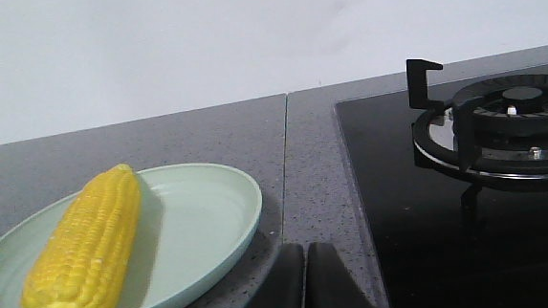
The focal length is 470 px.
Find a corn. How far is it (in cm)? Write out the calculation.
Location: (73, 284)
Endpoints: (49, 241), (127, 261)
Size in the image = sqrt((127 - 49)**2 + (261 - 241)**2) = 81 px
Physical size ~ 4.6 cm
Depth = focal length * physical size / size in the image = 470 * 4.6 / 81 = 26.7 cm
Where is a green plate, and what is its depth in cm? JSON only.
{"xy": [201, 210], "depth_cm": 36.8}
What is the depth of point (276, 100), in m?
0.624
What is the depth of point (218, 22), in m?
0.617
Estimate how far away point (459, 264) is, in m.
0.269
